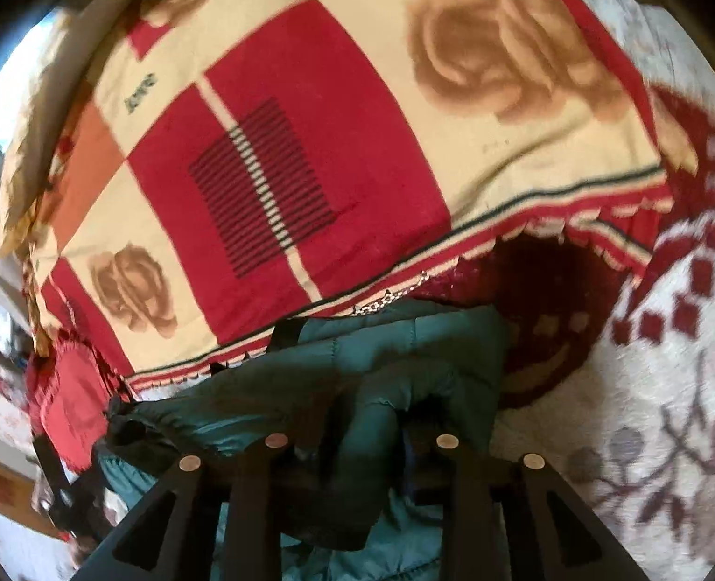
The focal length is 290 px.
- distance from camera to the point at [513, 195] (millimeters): 189
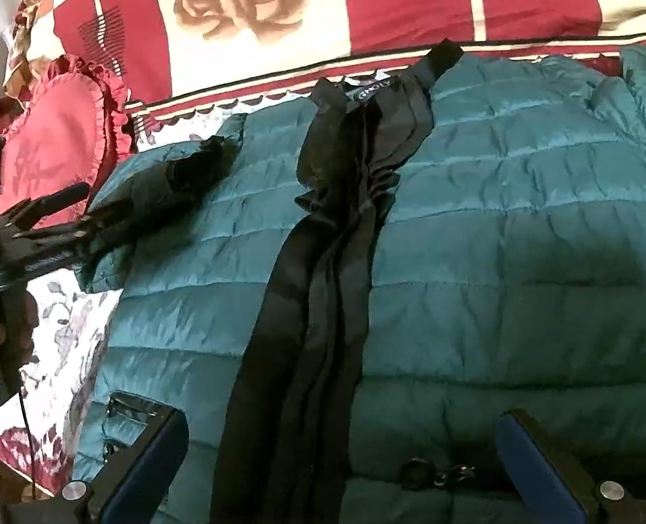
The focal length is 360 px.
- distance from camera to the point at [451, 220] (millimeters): 194
